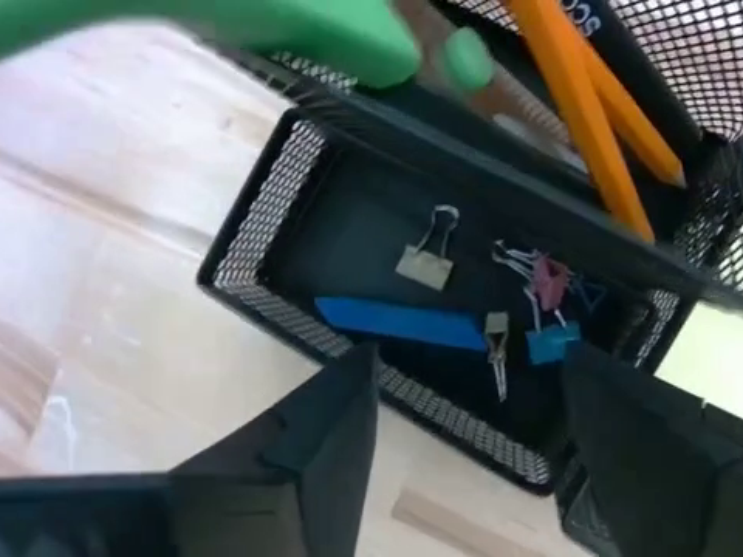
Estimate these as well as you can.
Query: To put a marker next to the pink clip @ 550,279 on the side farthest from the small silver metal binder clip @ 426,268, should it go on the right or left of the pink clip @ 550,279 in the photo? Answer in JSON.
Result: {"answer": "right"}
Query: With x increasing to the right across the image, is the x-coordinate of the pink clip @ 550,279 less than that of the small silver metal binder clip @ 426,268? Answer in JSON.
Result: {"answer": "no"}
